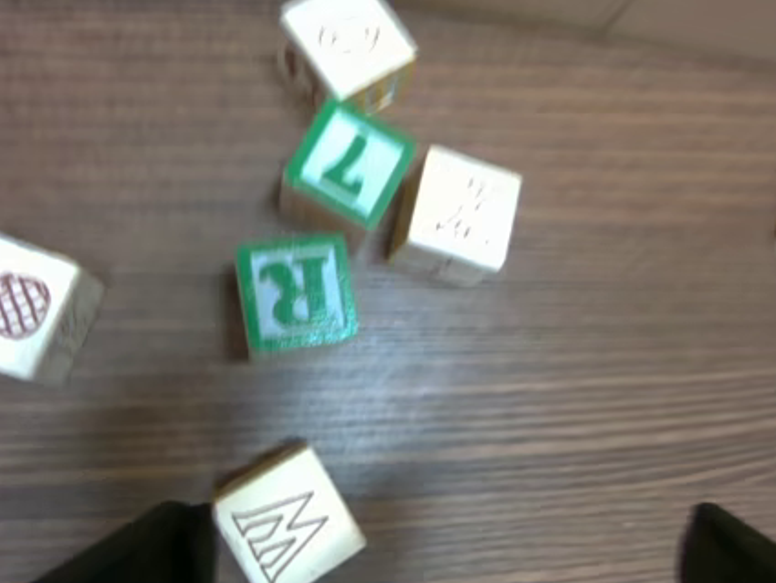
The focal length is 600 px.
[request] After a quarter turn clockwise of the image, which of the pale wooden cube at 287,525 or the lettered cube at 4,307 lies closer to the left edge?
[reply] the pale wooden cube
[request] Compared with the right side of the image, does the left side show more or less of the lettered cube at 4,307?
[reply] more
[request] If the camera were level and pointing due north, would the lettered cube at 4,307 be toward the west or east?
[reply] west
